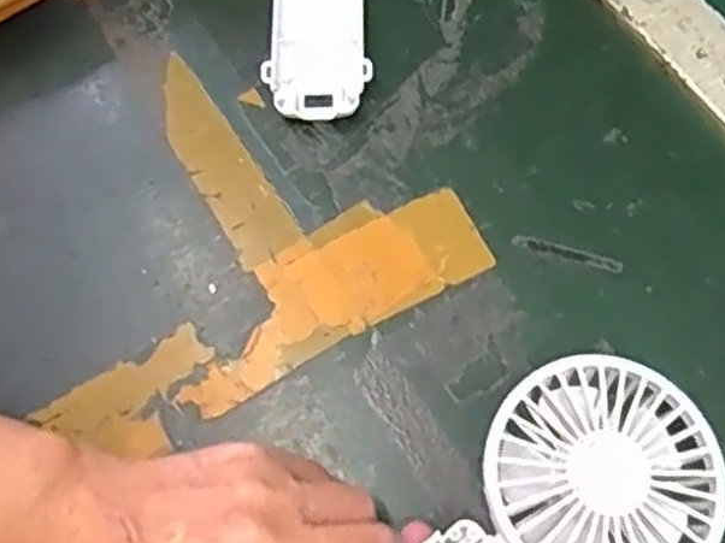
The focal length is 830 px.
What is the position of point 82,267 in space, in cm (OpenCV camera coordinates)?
(-13.3, -0.3, 40.0)

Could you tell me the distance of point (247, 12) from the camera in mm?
419

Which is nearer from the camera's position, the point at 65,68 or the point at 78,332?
the point at 78,332

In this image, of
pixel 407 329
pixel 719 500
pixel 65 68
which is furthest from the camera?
pixel 65 68

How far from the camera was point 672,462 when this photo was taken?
0.32 m

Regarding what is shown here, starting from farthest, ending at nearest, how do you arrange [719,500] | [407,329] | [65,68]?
[65,68]
[407,329]
[719,500]

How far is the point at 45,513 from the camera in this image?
0.932ft

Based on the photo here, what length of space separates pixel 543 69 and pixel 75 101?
0.24 m

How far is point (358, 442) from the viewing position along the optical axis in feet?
1.21

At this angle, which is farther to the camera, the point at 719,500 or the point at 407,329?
the point at 407,329

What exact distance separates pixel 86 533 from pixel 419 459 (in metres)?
0.14

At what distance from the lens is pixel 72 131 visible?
42.0 cm

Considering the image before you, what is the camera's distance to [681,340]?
0.38 m

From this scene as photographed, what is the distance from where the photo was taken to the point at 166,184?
0.41 meters

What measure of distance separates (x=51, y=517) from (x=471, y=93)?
265 mm

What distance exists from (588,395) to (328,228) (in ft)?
0.46

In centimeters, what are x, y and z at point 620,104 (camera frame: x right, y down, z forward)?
(12.9, -8.4, 40.7)

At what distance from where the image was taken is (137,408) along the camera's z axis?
0.38m

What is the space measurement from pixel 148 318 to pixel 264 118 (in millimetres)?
112

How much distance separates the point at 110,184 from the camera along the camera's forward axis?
409mm

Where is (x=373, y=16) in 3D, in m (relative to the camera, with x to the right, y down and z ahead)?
(0.006, -0.133, 0.419)

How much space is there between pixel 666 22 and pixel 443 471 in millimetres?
247
